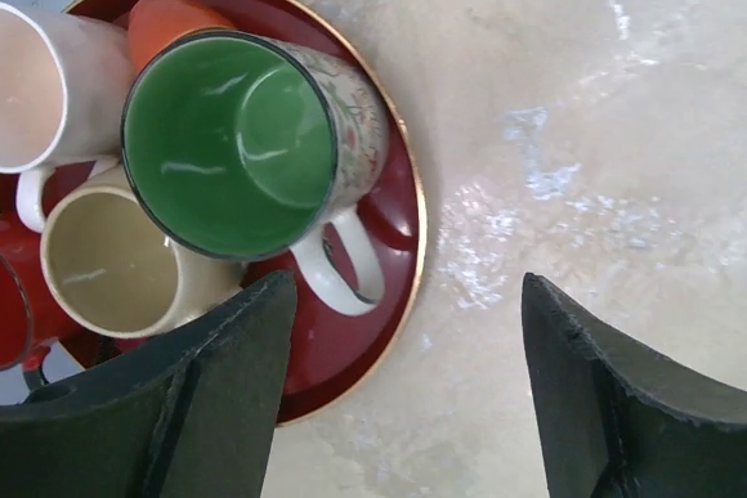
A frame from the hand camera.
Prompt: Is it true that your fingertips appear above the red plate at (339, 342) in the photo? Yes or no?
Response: Yes.

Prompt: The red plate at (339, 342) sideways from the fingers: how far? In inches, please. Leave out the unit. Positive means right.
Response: -2

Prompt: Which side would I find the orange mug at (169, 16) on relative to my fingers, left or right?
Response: left

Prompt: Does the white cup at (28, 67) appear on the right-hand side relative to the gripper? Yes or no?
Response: No.

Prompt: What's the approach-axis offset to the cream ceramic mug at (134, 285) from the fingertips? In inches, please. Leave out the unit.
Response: 4

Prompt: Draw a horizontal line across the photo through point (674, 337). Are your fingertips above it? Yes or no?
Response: Yes.

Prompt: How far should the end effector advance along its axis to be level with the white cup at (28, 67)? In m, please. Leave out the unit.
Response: 0.17

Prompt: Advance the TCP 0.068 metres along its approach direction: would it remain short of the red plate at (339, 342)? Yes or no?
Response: Yes.

